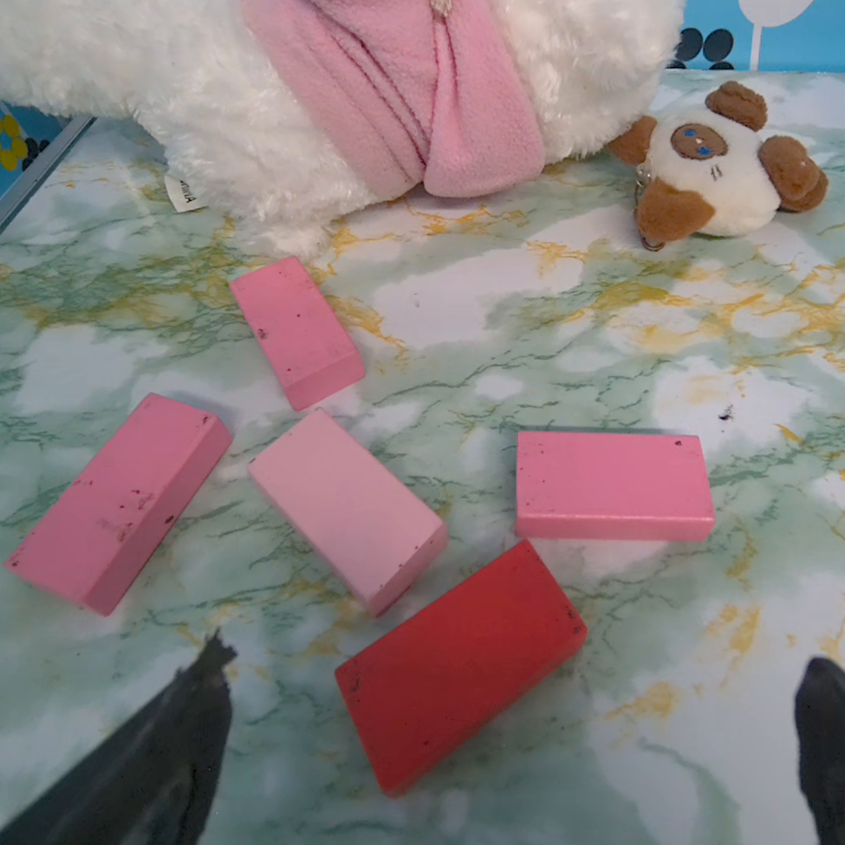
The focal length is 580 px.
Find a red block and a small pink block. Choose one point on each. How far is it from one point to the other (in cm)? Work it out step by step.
Red block: pixel (454, 666), depth ≈ 15.1 cm
Small pink block: pixel (85, 554), depth ≈ 16.6 cm
Difference across the image ≈ 10.9 cm
Depth difference = 16.6 - 15.1 = 1.5 cm
Straight-line distance = √(difference across the image² + depth difference²) = √(10.9² + 1.5²) = 11.0 cm
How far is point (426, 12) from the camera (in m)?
0.205
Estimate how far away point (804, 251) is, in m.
0.280
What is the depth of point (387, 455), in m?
0.205
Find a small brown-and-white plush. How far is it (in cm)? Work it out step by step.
Position in the image: (720, 175)
Edges: (640, 193), (791, 137)
Size in the image = √((791 - 640)² + (193 - 137)²) = 161 px
True size ≈ 7.4 cm
Distance = focal length · true size / size in the image = 580 · 7.4 / 161 = 26.7 cm
